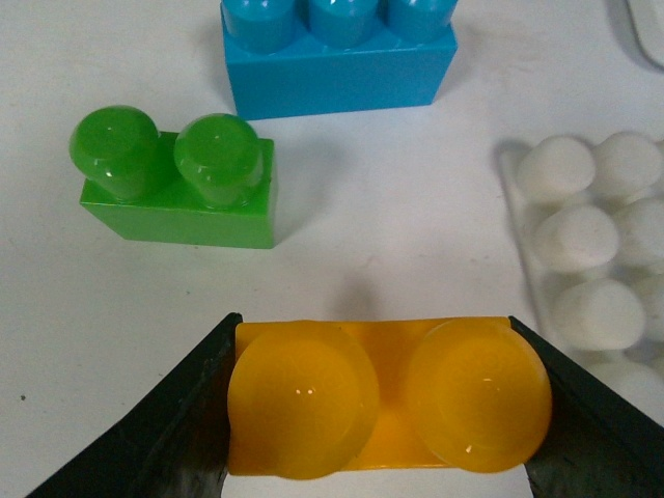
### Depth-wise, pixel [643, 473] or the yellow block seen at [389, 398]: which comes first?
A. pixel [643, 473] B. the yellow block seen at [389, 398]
A

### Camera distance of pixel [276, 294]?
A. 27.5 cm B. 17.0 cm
B

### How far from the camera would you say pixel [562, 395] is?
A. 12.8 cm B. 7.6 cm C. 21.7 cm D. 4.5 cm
B

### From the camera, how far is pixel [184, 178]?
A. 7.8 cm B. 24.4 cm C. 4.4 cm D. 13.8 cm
D

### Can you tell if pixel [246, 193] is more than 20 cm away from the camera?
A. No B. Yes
A

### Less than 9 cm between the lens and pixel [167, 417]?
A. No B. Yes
B

